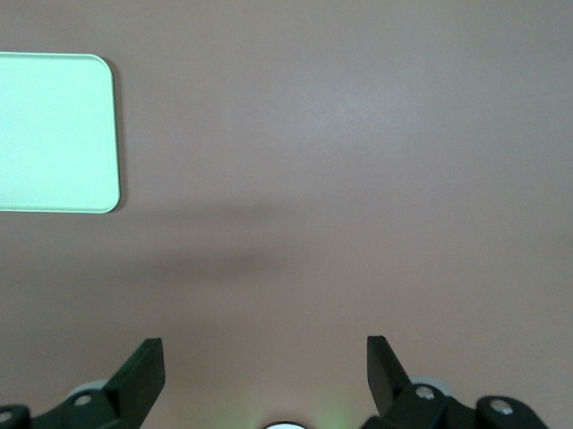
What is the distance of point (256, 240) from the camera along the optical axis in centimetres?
62.3

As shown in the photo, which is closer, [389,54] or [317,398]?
[389,54]

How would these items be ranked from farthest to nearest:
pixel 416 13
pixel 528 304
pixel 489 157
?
pixel 528 304
pixel 489 157
pixel 416 13

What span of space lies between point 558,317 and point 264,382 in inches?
22.27

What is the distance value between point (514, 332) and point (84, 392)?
2.440 feet

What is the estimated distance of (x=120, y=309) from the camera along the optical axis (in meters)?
0.653

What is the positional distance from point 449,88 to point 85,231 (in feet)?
2.240

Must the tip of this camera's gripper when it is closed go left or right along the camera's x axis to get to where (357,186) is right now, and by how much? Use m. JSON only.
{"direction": "right", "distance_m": 0.130}

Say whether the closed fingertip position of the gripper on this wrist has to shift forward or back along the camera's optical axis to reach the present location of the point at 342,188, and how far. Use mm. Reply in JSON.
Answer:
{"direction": "forward", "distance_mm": 439}

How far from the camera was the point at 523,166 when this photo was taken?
589 millimetres

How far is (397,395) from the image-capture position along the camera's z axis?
11.1 centimetres

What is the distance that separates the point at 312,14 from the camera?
1.815 feet

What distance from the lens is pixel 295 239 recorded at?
0.622 metres

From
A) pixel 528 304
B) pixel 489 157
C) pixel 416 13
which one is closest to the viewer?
pixel 416 13

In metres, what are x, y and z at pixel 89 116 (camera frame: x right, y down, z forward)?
(-0.342, -0.171, 0.589)

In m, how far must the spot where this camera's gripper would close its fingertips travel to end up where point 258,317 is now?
0.506

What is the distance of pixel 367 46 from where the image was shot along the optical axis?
0.560 m

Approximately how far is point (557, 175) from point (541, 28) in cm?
24.2

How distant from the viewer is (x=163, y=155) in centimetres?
60.0

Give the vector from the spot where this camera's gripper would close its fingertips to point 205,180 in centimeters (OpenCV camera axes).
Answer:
(-13.5, -12.1, 44.2)

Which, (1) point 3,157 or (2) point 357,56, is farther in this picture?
(1) point 3,157

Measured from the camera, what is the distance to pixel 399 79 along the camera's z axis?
568mm

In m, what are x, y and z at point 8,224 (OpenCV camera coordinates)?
(-0.514, 0.016, 0.629)

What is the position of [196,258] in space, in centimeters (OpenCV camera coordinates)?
(-16.8, 7.8, 63.2)

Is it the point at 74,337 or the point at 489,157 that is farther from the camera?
the point at 74,337

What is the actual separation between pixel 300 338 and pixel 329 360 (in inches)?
2.89

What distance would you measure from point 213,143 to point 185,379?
460 millimetres
